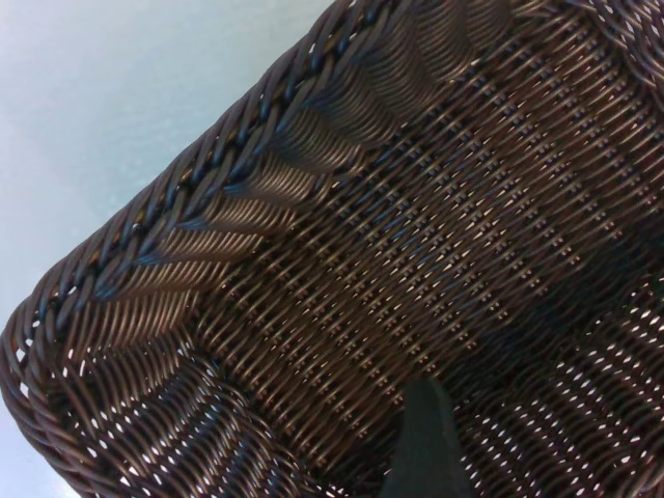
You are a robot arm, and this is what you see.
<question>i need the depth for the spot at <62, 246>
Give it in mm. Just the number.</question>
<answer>305</answer>
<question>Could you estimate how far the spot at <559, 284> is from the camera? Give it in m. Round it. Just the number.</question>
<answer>0.27</answer>
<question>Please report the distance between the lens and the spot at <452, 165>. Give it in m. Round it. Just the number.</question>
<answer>0.26</answer>
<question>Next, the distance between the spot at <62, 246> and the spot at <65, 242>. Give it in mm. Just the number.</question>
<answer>3</answer>
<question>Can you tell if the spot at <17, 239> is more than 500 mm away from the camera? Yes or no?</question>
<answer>No</answer>
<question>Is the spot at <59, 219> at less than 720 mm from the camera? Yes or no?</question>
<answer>Yes</answer>
